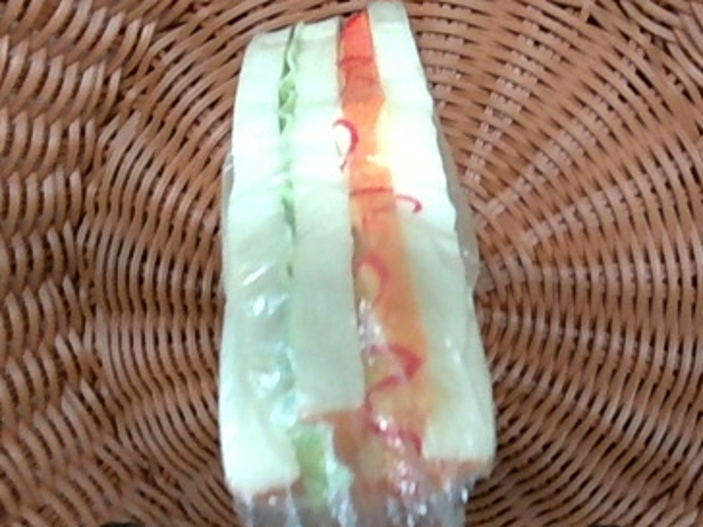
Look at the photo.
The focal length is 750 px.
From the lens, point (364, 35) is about 21.1 cm away.
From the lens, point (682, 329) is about 23.2 cm away.
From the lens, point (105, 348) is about 25.6 cm away.
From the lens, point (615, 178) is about 22.9 cm away.
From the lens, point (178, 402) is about 25.2 cm away.
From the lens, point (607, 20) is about 22.6 cm away.
